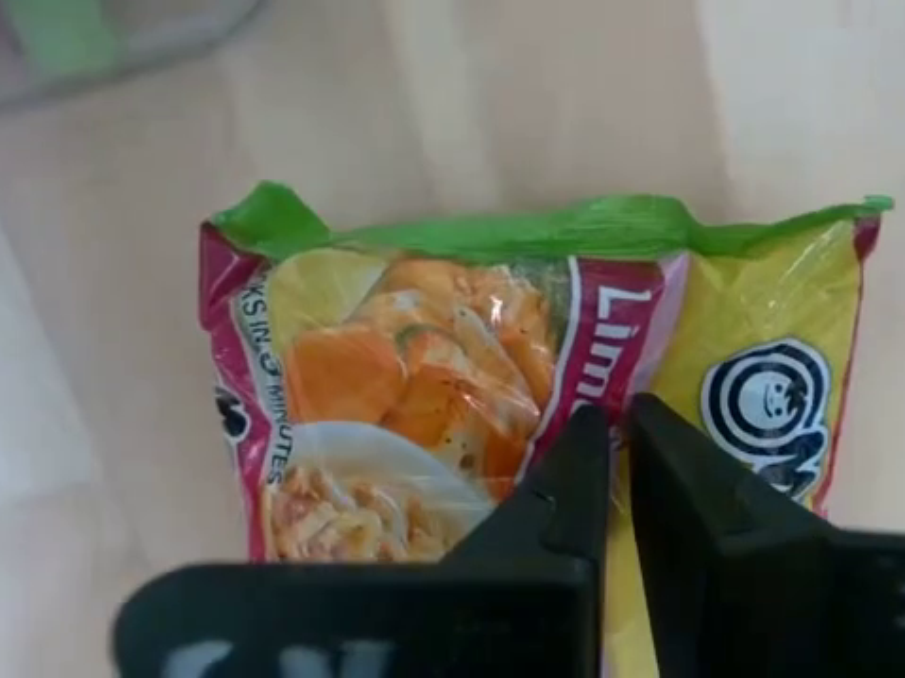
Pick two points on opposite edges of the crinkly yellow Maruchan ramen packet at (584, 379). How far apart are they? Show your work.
Actual size ≈ 10.3 cm
Opposite edges: (218, 370), (845, 386)
Apparent size = √((845 - 218)² + (386 - 370)²) = 627 px
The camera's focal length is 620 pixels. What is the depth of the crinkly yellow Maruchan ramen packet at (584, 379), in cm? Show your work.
Depth = focal length × actual size / apparent size = 620 × 10.3 / 627 = 10.2 cm
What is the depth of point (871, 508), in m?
0.131
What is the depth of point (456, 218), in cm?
10.2
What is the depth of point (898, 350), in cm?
12.4
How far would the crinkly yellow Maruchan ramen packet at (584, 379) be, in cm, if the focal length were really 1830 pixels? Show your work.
Depth = focal length × actual size / apparent size = 1830 × 10.3 / 627 = 30.1 cm
